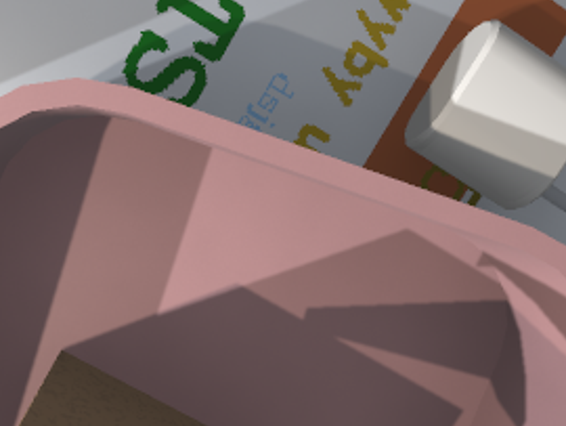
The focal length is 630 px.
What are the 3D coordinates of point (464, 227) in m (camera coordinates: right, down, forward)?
(0.042, 0.004, 0.155)

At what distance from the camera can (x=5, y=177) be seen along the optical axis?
0.176m

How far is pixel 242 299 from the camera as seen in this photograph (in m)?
0.192

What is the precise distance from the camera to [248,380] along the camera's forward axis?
7.69 inches

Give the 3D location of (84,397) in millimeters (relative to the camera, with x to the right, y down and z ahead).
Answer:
(-53, 50, 162)

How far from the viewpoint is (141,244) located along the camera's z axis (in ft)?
0.608

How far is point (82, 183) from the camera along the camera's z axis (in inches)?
7.10

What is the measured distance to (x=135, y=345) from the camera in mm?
188

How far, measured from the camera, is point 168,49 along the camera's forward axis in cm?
18.4

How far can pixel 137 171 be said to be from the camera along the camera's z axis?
183mm
